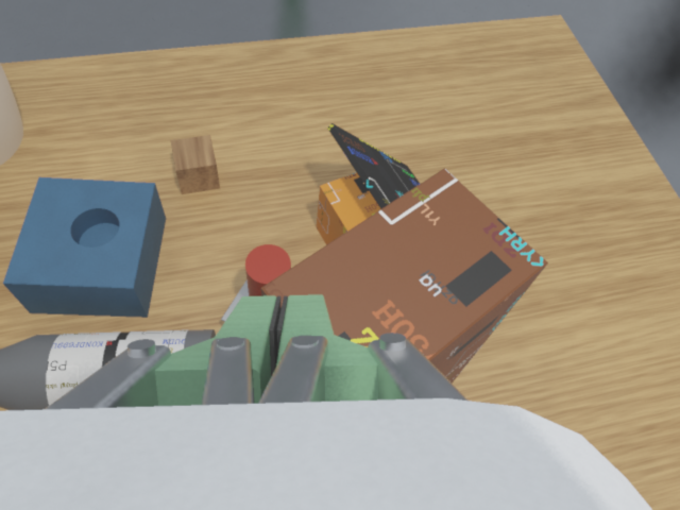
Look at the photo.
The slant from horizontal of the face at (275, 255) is 0 deg.
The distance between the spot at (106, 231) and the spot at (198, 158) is 85 mm.
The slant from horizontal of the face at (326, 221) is 90 deg.
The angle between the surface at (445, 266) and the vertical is 90 deg.
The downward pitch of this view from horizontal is 59 deg.
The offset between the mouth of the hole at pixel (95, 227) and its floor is 18 mm.
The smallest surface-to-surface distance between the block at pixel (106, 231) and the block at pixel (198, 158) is 24 mm.
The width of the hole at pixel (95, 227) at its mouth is 31 mm.
